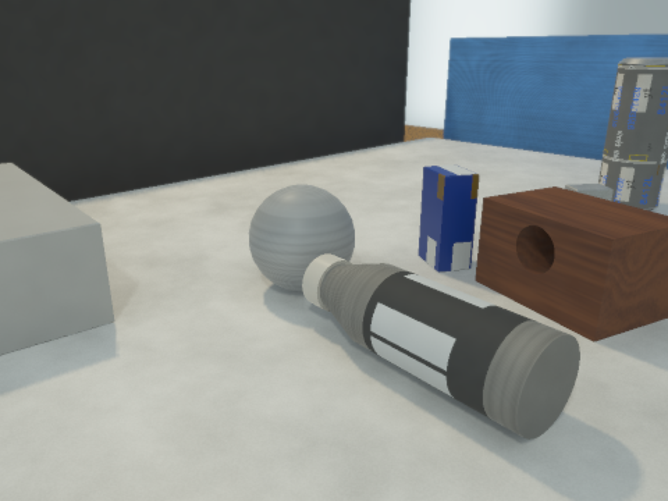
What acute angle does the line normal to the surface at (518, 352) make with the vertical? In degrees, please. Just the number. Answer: 39
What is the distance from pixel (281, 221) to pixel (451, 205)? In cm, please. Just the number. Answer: 12.0
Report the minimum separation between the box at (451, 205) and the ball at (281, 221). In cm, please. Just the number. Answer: 6.1
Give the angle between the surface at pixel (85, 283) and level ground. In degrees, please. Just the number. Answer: 90
